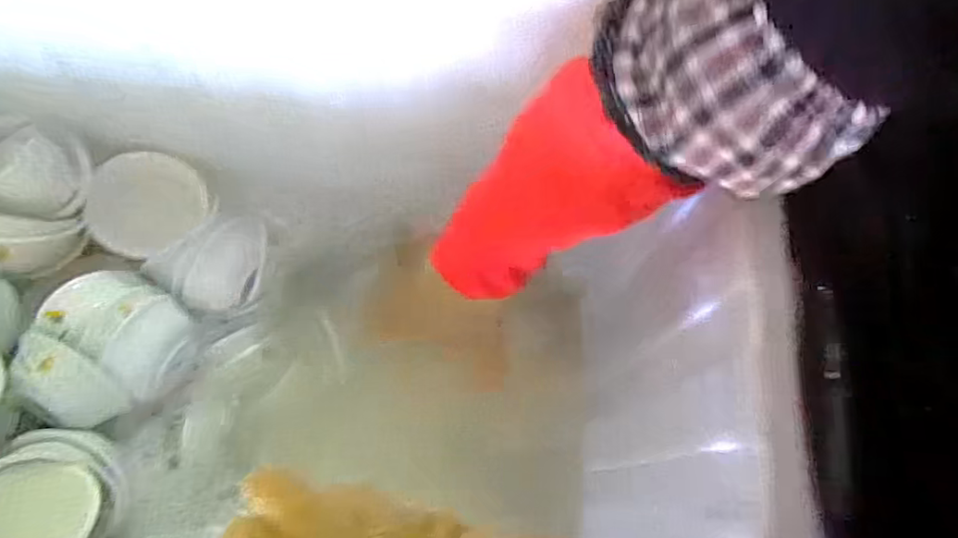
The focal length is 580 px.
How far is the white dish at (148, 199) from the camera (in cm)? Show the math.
Edge pixels: (83, 208), (215, 208)
Physical span ≈ 13.8 cm
Span in pixels = 215 - 83 = 132 px
Depth = focal length × physical span / span in pixels = 580 × 13.8 / 132 = 60.6 cm
